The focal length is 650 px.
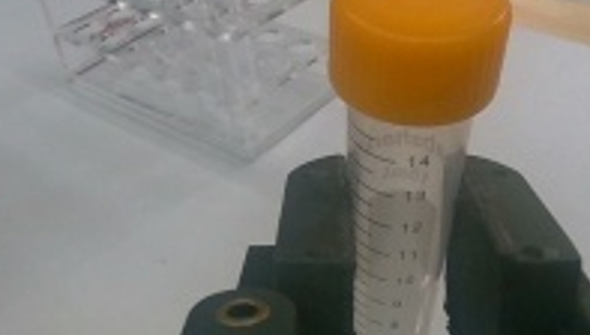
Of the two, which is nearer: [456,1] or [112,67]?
[456,1]

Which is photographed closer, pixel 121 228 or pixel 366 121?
pixel 366 121

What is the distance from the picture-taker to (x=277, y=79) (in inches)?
13.51

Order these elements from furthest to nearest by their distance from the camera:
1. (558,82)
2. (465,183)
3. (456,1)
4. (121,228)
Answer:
(558,82) > (121,228) > (465,183) > (456,1)

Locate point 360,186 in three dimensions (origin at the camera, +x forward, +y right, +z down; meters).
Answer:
(0.083, 0.009, 0.003)

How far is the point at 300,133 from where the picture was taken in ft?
1.189

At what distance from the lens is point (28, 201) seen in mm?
333

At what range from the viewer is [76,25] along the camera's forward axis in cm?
40.1

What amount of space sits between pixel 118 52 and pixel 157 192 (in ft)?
0.310

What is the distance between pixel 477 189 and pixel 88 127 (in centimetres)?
32.5

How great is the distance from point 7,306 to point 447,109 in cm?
25.7

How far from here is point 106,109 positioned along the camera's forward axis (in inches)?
15.51

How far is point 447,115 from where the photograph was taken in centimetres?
7.1

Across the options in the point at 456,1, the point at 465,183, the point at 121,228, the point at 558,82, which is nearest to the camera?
the point at 456,1

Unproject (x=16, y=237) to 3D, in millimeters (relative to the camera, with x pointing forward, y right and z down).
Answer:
(313, -129, 33)

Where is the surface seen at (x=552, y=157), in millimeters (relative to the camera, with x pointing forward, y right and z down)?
(327, 133, -5)

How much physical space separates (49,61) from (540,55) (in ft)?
1.041

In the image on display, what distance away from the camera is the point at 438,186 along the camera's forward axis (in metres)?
0.081

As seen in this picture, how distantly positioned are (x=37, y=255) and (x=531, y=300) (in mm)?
272

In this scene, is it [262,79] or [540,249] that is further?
[262,79]

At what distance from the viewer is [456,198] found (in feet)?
0.290

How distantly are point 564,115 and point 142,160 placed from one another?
0.232 meters

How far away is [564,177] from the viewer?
31.4 cm
